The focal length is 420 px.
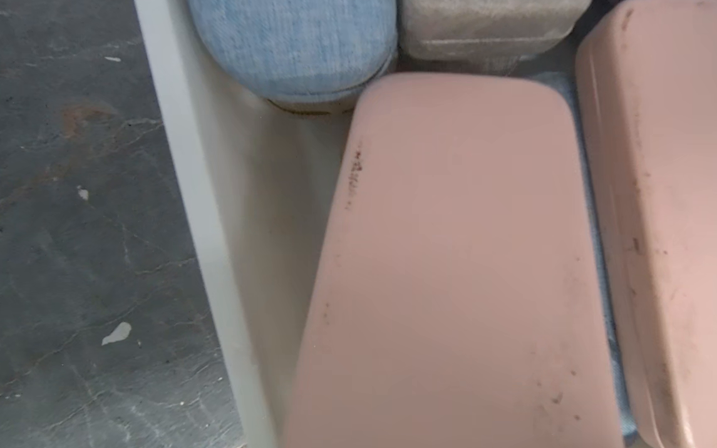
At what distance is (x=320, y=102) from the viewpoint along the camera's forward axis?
142mm

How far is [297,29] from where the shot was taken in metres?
0.126

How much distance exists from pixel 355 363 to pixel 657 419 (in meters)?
0.119

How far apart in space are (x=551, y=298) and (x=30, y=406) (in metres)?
0.201

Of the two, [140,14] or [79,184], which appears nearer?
[140,14]

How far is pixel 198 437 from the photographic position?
19.0cm

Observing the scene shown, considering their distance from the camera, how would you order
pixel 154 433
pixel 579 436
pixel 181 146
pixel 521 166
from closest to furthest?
pixel 579 436
pixel 521 166
pixel 181 146
pixel 154 433

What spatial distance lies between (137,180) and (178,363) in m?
0.072

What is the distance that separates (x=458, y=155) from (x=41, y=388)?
183 millimetres

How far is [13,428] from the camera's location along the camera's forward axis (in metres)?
0.190

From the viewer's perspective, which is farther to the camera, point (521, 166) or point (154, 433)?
point (154, 433)

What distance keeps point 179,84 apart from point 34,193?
0.348 feet

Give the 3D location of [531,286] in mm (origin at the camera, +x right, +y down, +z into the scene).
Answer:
(39, 13, 88)

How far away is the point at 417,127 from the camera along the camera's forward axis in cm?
11.3

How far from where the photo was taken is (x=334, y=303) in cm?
9.3

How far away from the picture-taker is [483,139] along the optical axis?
0.108 meters

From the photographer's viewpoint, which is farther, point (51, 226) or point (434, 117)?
point (51, 226)

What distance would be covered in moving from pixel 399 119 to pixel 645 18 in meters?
0.102

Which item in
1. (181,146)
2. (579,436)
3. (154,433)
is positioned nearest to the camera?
(579,436)

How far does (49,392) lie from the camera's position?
0.191 meters

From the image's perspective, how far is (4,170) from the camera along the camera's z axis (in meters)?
0.196

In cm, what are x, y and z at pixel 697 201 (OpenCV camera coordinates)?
(12.0, -0.8, 12.8)

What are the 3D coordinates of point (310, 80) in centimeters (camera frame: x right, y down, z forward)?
(-1.3, -3.9, 13.0)
